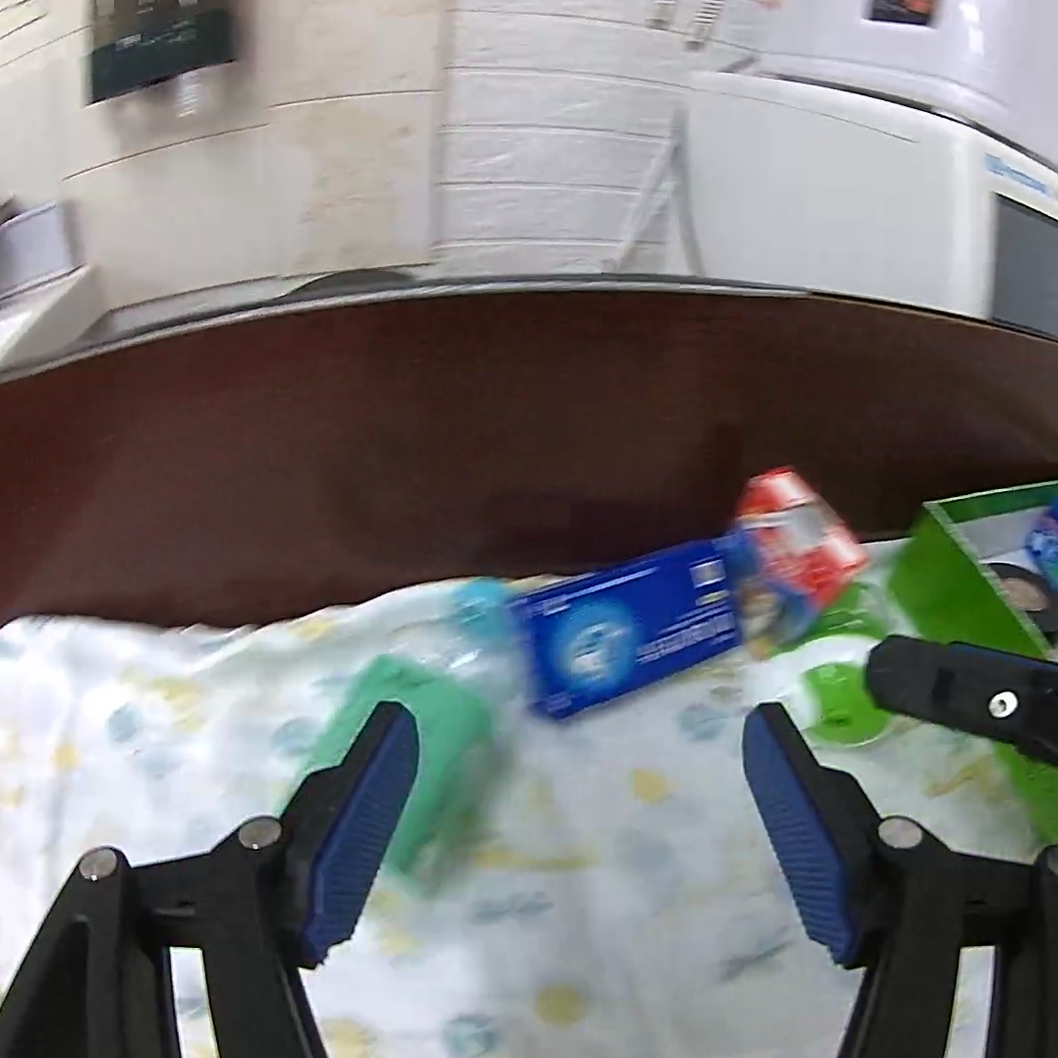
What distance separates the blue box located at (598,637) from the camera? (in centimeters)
24.2 cm
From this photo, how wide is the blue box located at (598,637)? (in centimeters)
5.3 cm
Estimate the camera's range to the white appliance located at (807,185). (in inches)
14.1 in
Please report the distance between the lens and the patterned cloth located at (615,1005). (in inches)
6.7 in
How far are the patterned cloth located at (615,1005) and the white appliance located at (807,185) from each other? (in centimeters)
49.8 cm
